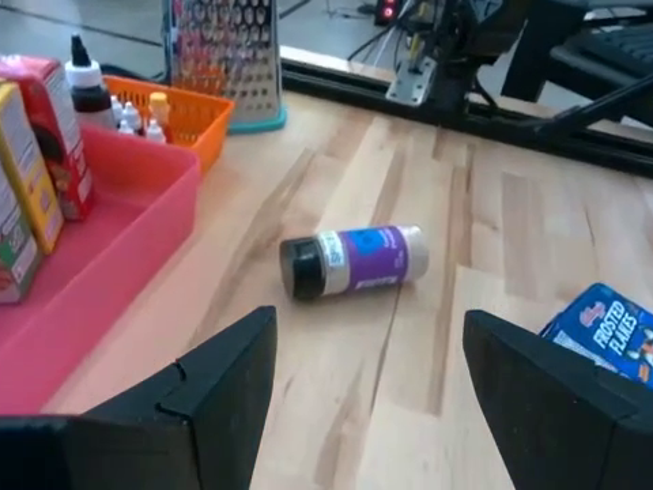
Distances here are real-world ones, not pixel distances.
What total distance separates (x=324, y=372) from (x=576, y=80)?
0.733 metres

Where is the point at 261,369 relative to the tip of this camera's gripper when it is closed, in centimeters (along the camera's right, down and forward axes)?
(-2.5, 0.6, -1.9)

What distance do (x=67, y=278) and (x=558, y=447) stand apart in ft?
1.148

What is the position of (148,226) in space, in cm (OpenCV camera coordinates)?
(-12.3, -1.3, 30.5)

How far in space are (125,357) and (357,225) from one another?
0.229 m

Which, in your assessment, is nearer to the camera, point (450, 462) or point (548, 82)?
point (450, 462)

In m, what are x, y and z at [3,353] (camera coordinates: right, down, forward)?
(-0.153, 0.051, 0.208)

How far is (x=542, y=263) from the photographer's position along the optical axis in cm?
41.1

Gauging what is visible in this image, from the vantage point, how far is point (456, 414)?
284 millimetres

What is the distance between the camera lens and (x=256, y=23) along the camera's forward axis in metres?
0.477

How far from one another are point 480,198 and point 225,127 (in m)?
0.286

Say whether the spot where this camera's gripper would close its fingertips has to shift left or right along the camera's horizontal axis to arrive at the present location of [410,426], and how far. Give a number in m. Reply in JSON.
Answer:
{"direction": "right", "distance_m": 0.041}

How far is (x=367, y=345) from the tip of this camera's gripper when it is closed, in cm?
21.6

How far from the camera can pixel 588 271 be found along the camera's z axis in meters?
0.410

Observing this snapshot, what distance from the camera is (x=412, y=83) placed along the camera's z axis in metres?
0.626

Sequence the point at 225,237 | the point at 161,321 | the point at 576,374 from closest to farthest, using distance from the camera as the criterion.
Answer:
1. the point at 576,374
2. the point at 161,321
3. the point at 225,237

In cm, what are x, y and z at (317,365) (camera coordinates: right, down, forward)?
(-0.6, 8.2, 30.0)

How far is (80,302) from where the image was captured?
25.7cm

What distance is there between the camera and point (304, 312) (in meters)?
0.334

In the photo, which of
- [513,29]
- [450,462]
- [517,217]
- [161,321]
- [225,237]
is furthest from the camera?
[513,29]

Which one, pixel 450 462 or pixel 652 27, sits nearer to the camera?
pixel 450 462

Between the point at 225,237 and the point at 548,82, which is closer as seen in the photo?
the point at 225,237

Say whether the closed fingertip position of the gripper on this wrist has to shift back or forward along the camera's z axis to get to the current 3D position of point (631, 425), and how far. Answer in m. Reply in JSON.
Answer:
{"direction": "back", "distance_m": 0.054}

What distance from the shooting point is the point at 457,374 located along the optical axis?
307 millimetres

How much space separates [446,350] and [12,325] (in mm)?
300

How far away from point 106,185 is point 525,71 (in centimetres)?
77.6

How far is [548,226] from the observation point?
1.508ft
